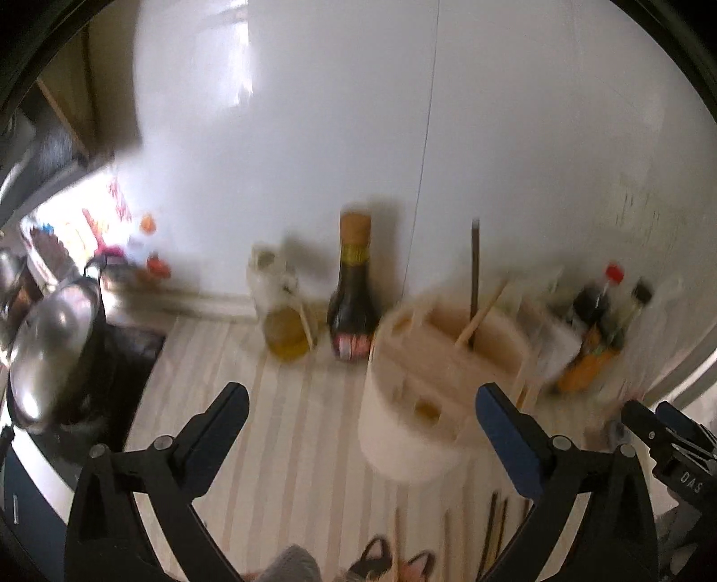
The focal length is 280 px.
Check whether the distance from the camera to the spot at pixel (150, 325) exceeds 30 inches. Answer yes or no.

No

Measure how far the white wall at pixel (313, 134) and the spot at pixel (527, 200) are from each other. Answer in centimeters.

23.8

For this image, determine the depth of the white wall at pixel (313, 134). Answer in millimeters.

228

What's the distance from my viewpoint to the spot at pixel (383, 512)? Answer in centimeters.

25.4

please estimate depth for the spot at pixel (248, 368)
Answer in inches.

14.9

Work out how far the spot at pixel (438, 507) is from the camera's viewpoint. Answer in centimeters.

25.5

